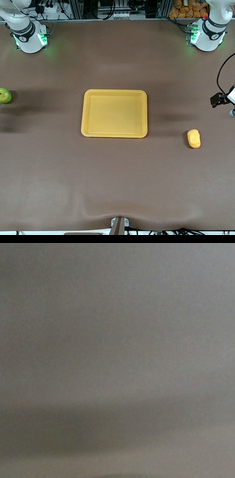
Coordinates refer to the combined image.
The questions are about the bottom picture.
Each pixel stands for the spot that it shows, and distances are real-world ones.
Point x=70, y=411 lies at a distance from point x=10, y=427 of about 4.0 cm.
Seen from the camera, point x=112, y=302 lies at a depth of 22.1 cm.
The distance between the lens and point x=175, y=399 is 24.6 cm.
